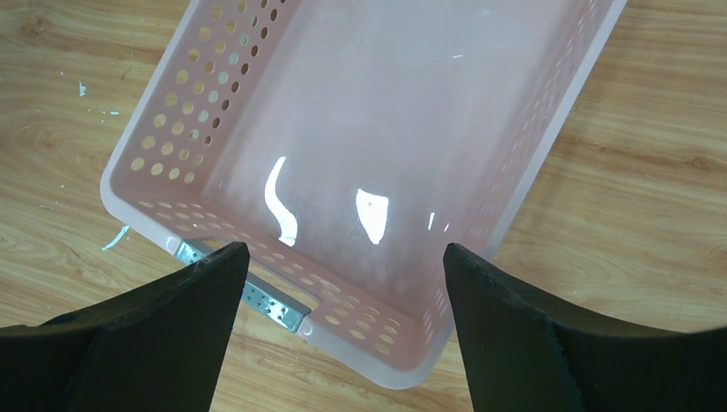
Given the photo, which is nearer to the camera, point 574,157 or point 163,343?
point 163,343

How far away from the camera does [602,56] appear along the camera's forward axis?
0.245 m

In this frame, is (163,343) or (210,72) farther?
(210,72)

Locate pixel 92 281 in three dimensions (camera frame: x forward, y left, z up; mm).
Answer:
(304, 223, -64)

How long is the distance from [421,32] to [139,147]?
0.670 feet

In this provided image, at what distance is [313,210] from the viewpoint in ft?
0.891

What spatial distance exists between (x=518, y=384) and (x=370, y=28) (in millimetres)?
259

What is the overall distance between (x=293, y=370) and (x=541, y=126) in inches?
8.92

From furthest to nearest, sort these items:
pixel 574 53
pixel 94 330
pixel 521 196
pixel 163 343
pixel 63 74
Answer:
pixel 63 74 > pixel 574 53 > pixel 521 196 > pixel 163 343 > pixel 94 330

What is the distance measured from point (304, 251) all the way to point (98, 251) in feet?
0.597

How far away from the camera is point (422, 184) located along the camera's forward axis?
258 millimetres

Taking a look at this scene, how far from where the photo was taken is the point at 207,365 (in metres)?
0.111

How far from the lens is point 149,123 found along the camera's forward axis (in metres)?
0.217

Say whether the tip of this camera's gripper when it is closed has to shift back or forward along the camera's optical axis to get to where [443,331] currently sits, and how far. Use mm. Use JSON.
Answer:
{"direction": "forward", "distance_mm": 20}

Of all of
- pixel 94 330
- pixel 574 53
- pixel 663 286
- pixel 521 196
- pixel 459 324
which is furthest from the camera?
pixel 663 286

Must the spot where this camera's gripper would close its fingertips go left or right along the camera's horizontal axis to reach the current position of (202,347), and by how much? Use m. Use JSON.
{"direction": "left", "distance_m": 0.040}

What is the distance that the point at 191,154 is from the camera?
258 millimetres

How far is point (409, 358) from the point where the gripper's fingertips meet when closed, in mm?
75

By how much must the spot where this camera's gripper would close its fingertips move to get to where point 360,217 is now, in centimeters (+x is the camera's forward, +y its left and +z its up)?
(11.6, -0.6, 1.0)

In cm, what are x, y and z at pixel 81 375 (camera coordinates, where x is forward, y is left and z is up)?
(6.1, 4.7, -2.9)

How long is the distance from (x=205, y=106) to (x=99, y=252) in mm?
164

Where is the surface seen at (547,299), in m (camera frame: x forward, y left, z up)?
(0.089, -0.045, -0.023)

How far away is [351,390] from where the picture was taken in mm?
257

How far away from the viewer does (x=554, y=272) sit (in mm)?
240

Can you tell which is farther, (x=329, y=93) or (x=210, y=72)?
(x=329, y=93)

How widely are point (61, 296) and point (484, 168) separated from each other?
0.357 metres

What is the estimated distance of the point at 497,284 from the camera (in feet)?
0.321
